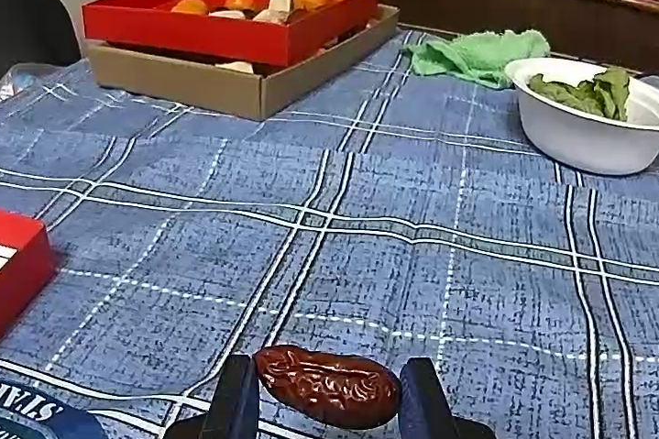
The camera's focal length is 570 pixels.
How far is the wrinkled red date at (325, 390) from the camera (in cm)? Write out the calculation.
True size ≈ 1.4 cm
Edges: (320, 421), (331, 355)
Apparent size = √((331 − 320)² + (421 − 355)²) = 67 px
Depth = focal length × true size ÷ apparent size = 570 × 1.4 ÷ 67 = 11.9 cm
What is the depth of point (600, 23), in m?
0.717
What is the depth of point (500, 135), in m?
0.427
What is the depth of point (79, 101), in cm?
47.2
